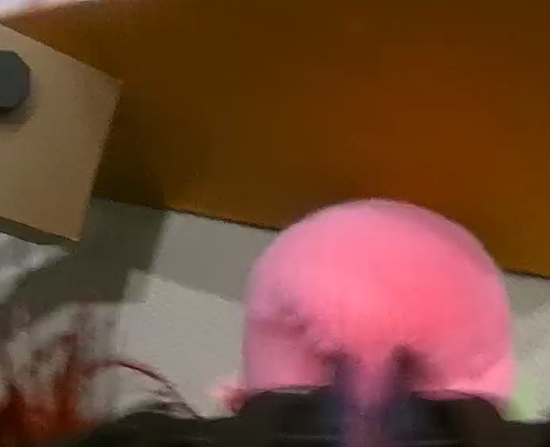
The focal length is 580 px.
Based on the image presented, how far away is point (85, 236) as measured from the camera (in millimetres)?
301

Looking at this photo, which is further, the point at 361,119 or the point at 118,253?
the point at 118,253

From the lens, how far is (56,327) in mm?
274

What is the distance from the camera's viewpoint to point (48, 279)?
0.967ft

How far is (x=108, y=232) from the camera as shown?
0.971 feet

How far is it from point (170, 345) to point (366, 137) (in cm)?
12.4

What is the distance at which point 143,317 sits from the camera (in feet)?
0.84

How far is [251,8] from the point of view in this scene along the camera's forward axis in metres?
0.15

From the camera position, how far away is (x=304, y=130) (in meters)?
0.18

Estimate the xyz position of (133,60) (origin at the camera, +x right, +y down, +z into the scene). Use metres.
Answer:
(-0.049, -0.055, 0.194)

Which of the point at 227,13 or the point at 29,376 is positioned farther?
the point at 29,376

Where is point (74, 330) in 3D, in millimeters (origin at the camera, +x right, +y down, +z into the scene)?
(-96, 50, 268)

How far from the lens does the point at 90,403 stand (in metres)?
0.24

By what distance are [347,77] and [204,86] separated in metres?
0.05

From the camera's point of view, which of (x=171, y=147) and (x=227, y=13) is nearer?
(x=227, y=13)

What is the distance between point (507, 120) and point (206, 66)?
0.301ft

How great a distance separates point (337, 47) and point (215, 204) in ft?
0.40
